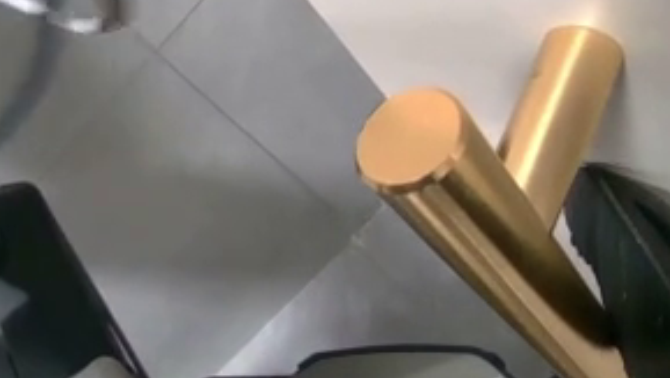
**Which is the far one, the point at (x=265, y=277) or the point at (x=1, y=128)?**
The point at (x=265, y=277).

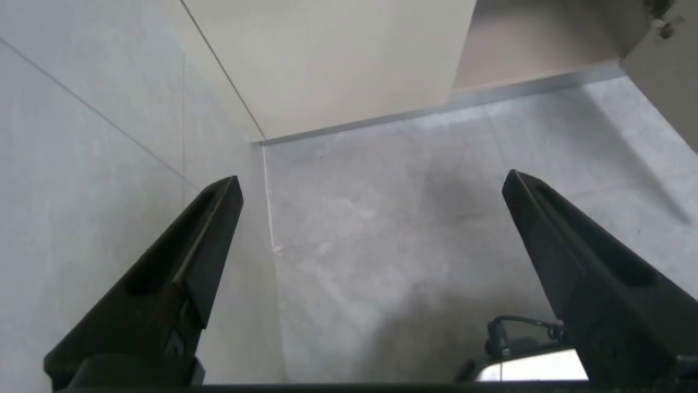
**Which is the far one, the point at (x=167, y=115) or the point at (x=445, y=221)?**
The point at (x=445, y=221).

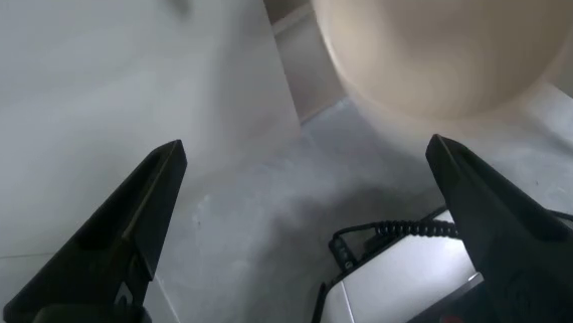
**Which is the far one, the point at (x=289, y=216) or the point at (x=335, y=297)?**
The point at (x=289, y=216).

